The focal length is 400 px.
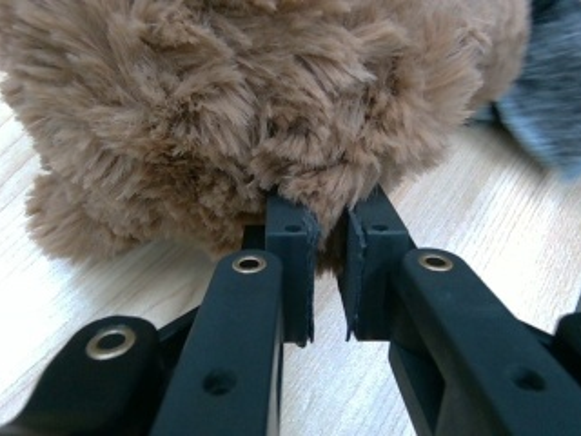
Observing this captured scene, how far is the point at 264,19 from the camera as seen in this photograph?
8.6cm

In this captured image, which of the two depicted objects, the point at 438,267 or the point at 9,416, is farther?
the point at 9,416

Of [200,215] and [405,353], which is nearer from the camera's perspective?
[405,353]

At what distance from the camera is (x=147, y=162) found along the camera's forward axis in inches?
3.78

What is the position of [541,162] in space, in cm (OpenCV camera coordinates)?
(12.7, -2.8, 19.5)

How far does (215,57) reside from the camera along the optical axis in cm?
8.6

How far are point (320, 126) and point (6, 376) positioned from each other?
4.93 inches

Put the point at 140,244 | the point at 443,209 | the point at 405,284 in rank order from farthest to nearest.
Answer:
the point at 443,209 > the point at 140,244 > the point at 405,284

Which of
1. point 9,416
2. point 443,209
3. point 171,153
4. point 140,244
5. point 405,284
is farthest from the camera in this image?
point 443,209

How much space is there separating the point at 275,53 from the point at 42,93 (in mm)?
55

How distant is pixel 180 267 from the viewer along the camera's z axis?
0.486 ft

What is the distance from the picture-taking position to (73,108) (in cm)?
9.2

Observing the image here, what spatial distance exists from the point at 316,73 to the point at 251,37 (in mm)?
16

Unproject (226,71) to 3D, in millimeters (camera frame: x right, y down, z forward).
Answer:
(-14, -32, 87)

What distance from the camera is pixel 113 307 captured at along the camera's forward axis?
13.8 cm

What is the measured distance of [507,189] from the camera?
0.605 feet

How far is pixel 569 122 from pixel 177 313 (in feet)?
0.621

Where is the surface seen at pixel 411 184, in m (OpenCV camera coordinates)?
(0.055, -0.015, 0.178)

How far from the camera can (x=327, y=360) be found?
0.456ft

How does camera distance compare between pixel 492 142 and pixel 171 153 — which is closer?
pixel 171 153

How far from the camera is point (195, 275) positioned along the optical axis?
0.483ft

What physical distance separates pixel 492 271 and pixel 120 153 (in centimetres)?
14.8
